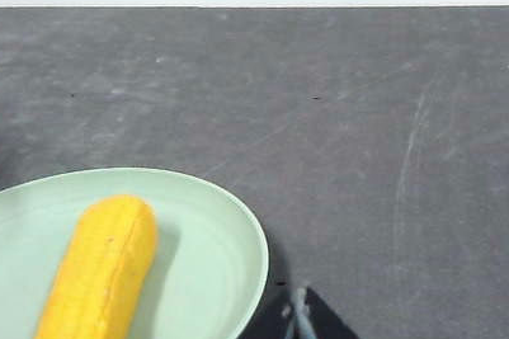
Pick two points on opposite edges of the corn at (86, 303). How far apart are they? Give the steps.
Actual span ≈ 3.8 cm
Edges: (51, 291), (131, 320)
Apparent span = √((131 - 51)² + (320 - 291)²) = 85 px
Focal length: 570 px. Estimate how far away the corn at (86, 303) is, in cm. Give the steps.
Distance = focal length × actual span / apparent span = 570 × 3.8 / 85 = 25.5 cm
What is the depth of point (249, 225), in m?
0.32
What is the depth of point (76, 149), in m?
0.45
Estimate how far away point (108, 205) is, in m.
0.31
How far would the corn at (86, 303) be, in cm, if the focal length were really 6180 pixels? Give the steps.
Distance = focal length × actual span / apparent span = 6180 × 3.8 / 85 = 276.3 cm
